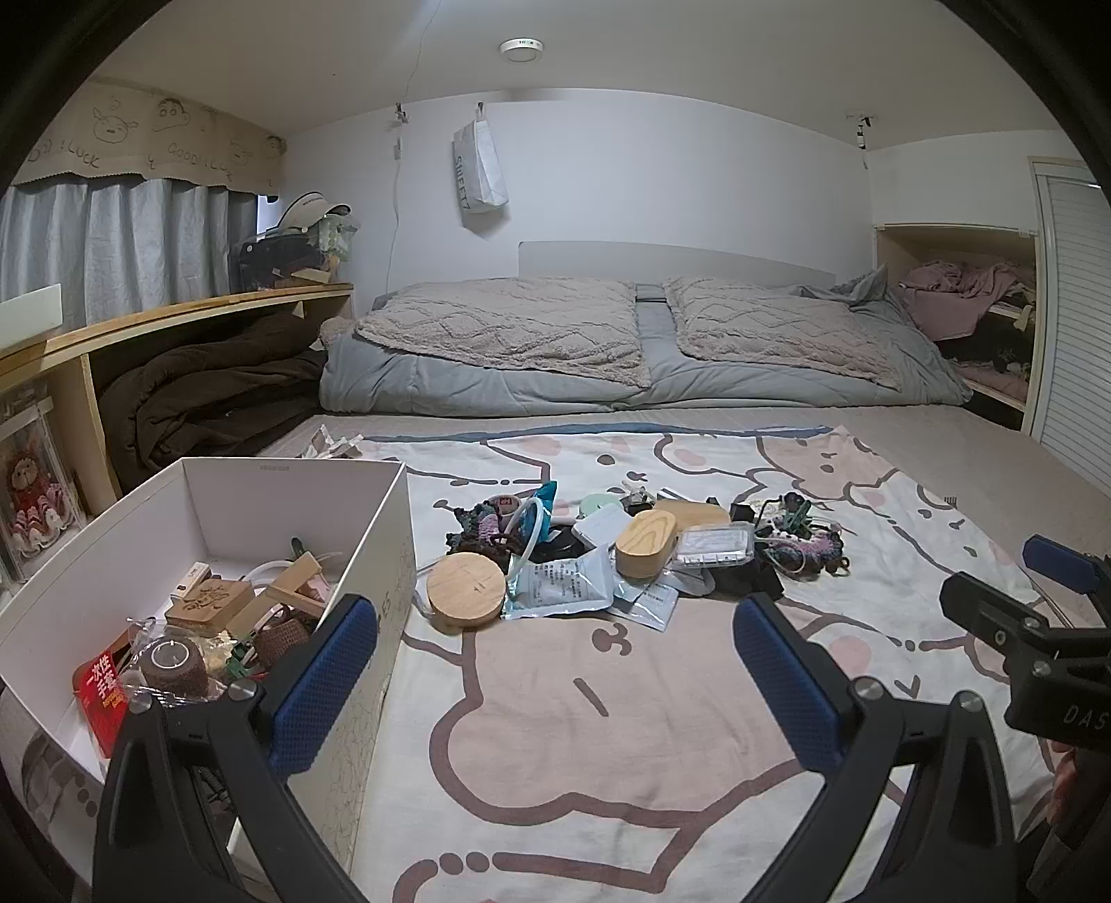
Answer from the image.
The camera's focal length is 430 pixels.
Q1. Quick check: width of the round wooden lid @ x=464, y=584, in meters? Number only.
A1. 0.066

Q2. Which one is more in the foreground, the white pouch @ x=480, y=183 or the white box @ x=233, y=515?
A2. white box

